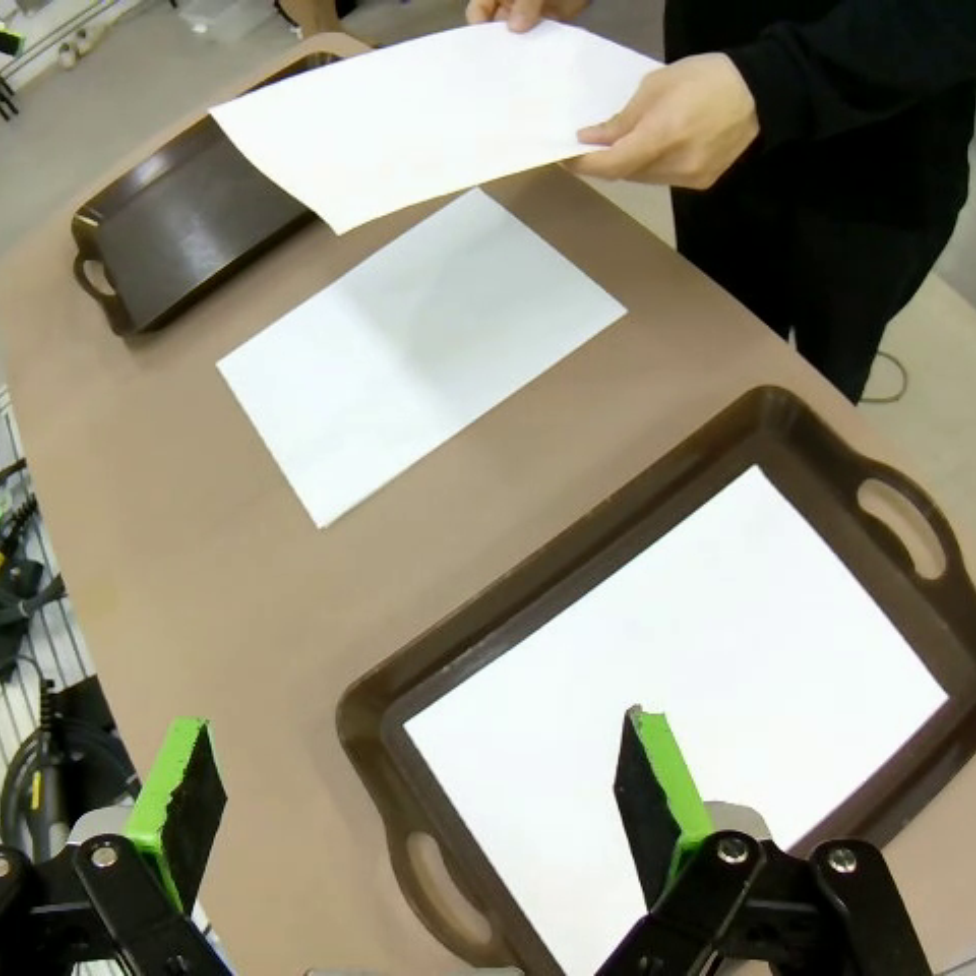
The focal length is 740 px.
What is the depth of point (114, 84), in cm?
273.9
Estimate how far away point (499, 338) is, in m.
0.581
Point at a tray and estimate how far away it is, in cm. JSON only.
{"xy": [873, 517], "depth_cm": 43.2}
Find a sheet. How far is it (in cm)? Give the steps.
Pixel: (391, 360)
Edges: (269, 446), (550, 246)
Size in the image = sqrt((550 - 269)**2 + (446 - 246)**2) = 345 px
True size ~ 29.6 cm
Distance from the camera = focal length * true size / size in the image = 740 * 29.6 / 345 = 63.5 cm
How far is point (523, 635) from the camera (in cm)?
47.4
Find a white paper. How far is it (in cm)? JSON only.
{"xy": [739, 629], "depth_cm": 43.6}
